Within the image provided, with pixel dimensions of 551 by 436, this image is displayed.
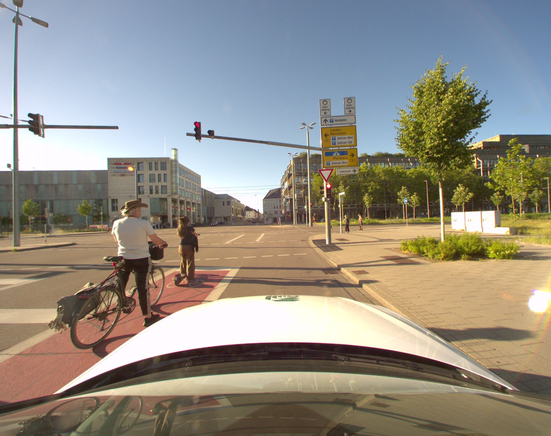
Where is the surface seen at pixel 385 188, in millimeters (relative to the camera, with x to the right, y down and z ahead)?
(30354, -8035, 59054)

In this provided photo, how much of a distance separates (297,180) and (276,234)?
5046cm

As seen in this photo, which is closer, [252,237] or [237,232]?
[252,237]

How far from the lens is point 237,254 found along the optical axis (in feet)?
28.8

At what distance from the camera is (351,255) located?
7.68 metres

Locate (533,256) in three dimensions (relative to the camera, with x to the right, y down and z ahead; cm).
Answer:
(717, 111, 582)

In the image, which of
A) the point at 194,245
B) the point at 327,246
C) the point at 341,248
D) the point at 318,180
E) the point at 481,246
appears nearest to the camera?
the point at 194,245

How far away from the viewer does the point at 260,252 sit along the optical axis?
9299 millimetres

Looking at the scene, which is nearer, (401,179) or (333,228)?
(333,228)

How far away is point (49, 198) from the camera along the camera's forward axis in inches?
2323

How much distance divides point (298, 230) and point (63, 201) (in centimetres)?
7442

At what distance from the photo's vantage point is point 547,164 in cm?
6023

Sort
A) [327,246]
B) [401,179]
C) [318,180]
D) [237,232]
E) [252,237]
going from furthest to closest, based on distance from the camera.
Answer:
[401,179] > [318,180] > [237,232] > [252,237] > [327,246]

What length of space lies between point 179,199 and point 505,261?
73.7m

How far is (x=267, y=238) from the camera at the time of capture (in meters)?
15.4

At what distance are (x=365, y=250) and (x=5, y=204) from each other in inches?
3729

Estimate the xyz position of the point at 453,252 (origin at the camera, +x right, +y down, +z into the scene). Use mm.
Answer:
(5332, 1090, 6323)

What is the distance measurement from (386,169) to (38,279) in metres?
64.4

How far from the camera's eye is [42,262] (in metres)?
7.62

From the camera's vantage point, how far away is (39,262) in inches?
299

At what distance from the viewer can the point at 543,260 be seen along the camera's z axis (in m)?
5.37

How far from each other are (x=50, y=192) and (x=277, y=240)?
80030 millimetres
